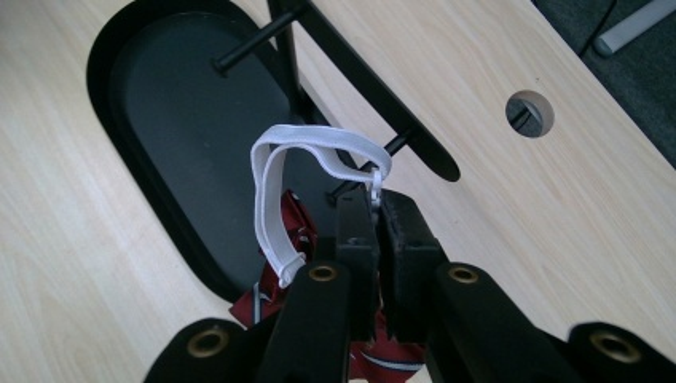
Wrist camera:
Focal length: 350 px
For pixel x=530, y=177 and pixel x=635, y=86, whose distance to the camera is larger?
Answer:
pixel x=635, y=86
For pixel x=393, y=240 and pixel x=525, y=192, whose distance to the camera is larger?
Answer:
pixel x=525, y=192
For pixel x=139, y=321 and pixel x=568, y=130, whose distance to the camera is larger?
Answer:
pixel x=568, y=130
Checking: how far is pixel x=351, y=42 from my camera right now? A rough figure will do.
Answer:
34 centimetres
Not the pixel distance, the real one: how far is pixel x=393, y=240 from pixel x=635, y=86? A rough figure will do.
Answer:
151 centimetres
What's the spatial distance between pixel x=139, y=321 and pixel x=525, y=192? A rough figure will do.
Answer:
36 centimetres
